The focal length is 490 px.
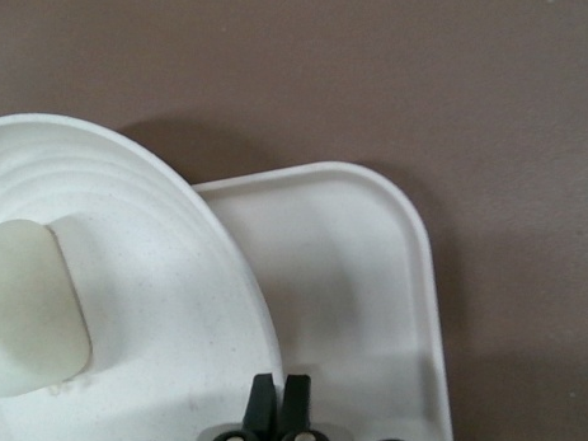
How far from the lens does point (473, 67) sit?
0.165 metres

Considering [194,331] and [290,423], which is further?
[194,331]

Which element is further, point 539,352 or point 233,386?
point 233,386

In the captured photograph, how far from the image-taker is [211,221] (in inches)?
6.24

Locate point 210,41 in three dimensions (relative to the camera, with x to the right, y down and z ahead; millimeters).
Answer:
(-35, -74, 205)

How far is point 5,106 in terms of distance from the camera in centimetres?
24.7

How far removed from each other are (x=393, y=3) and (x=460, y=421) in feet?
0.487

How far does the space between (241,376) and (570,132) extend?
0.137 metres

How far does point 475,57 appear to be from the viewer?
16.5 cm

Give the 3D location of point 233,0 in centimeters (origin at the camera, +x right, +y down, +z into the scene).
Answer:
(-2.5, -9.0, 20.2)

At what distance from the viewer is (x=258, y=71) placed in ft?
0.642

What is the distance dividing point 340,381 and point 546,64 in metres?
0.128

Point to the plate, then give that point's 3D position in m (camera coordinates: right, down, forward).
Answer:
[159,296], at (-0.051, 0.029, 0.187)

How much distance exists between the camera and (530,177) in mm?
157

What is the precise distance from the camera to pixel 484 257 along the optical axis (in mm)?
161

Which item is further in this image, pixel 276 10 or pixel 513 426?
pixel 276 10

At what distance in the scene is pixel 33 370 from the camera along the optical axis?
0.589 ft

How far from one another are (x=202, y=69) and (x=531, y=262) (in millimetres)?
147
